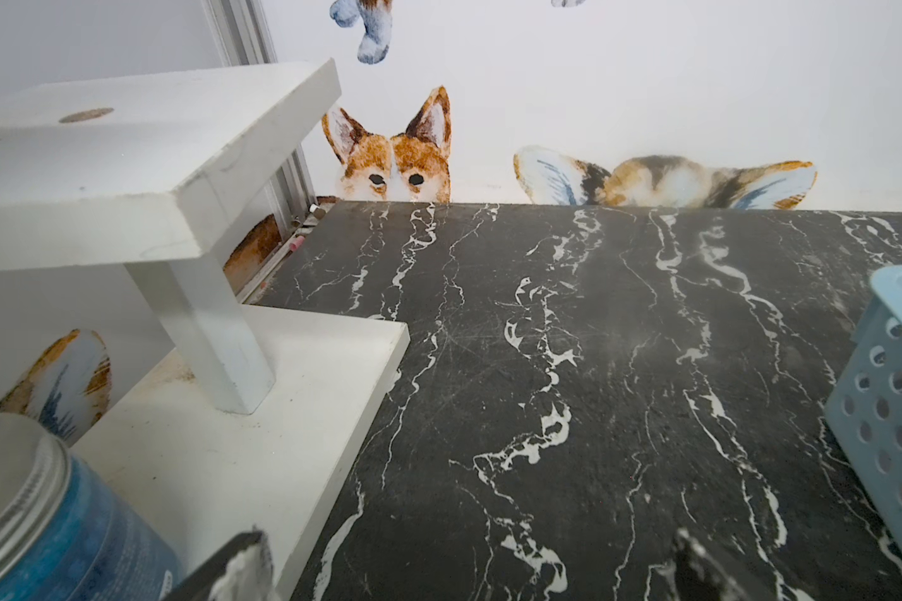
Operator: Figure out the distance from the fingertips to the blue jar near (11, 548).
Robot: Around 117 millimeters to the blue jar near (11, 548).
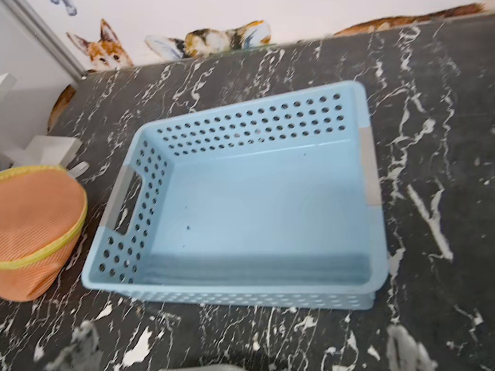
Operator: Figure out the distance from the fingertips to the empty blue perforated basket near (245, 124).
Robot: Around 332 millimeters to the empty blue perforated basket near (245, 124).
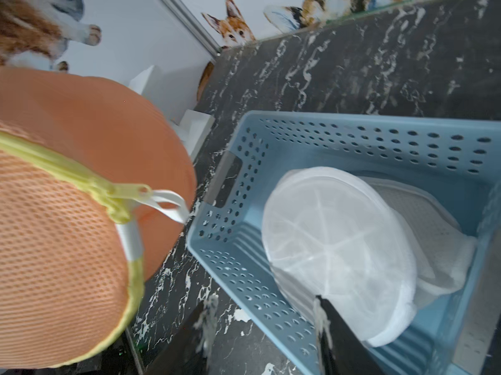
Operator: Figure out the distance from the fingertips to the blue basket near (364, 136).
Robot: Around 204 millimeters to the blue basket near (364, 136).
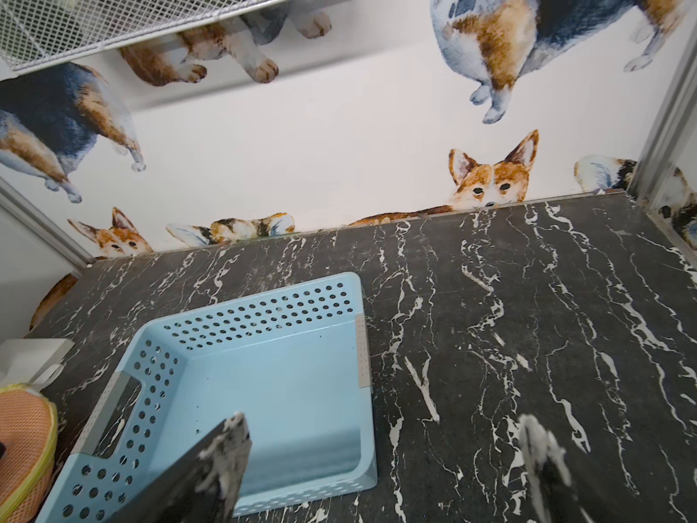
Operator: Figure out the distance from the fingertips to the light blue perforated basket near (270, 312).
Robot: Around 343 millimeters to the light blue perforated basket near (270, 312).
